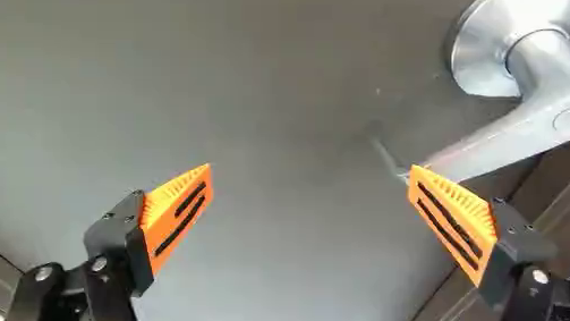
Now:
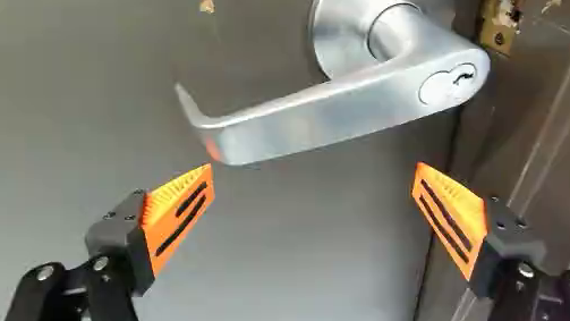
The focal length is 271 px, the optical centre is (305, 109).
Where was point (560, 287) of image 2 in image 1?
on the gripper
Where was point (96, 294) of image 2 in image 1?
on the gripper
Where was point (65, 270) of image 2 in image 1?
on the gripper
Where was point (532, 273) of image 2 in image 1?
on the gripper
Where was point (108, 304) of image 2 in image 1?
on the gripper
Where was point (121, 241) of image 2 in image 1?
on the gripper
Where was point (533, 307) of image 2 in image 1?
on the gripper
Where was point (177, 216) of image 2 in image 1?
on the gripper
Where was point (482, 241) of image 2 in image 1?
moved
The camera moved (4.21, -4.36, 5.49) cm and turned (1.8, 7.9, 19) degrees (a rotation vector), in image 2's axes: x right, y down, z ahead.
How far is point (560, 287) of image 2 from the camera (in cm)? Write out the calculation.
Same point in image 1: it moves with the camera, so can't triangulate
Depth by eye ≈ 10.0 cm
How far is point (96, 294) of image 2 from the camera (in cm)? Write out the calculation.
Same point in image 1: it moves with the camera, so can't triangulate
Depth by eye ≈ 9.4 cm
